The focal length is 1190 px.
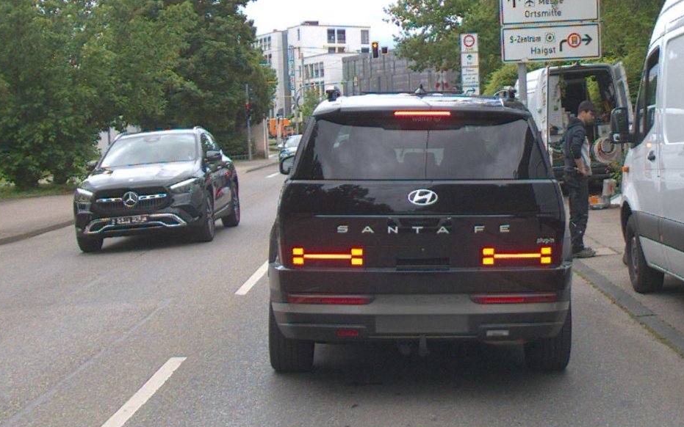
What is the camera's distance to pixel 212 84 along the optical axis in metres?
60.0

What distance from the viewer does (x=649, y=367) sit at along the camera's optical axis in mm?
7545

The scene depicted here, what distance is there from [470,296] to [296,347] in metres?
1.28

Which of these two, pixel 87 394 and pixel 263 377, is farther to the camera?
pixel 263 377

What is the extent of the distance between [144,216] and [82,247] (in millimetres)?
1731

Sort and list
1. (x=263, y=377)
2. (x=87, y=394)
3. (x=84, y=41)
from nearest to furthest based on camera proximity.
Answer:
(x=87, y=394) → (x=263, y=377) → (x=84, y=41)

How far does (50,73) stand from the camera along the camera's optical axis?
3348 centimetres

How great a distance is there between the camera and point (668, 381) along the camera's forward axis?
7.17m

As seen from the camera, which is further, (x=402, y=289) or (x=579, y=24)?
(x=579, y=24)

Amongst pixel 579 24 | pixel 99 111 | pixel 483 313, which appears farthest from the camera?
pixel 99 111

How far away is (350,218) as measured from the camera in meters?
6.68

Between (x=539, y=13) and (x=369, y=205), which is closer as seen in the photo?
(x=369, y=205)

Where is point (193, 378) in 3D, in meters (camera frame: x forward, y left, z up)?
(7.48, 0.91, -0.96)

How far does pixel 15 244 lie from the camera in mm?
20090

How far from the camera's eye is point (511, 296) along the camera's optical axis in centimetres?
670

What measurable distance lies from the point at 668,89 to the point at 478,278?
10.7 ft

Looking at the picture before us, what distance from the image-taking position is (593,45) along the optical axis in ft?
77.0

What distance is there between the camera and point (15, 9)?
3255 cm

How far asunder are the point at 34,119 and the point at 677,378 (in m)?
29.7

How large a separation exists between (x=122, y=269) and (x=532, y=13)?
1243cm

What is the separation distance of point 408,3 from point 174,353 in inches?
2210

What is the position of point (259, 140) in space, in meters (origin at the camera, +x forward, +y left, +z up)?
(77.60, 5.31, 4.52)

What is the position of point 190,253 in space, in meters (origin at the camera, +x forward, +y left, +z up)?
(15.59, 1.95, -0.49)
